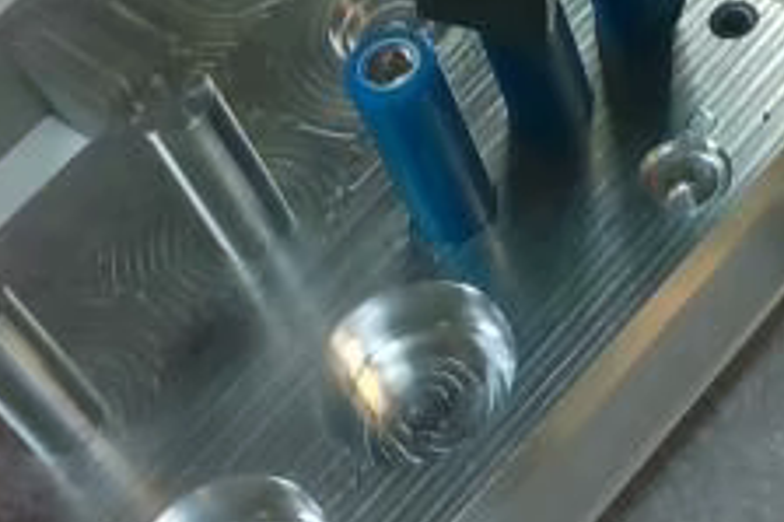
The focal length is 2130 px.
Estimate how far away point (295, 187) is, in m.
0.436
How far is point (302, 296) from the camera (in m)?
0.421
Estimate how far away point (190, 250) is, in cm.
43.2
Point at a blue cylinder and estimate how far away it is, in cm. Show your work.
Pixel: (397, 78)
Edges: (378, 154), (459, 120)
Size in the image = √((459 − 378)² + (154 − 120)²) = 88 px
Physical size ≈ 1.6 cm
Distance from the camera = focal length × physical size / size in the image = 2130 × 1.6 / 88 = 38.7 cm
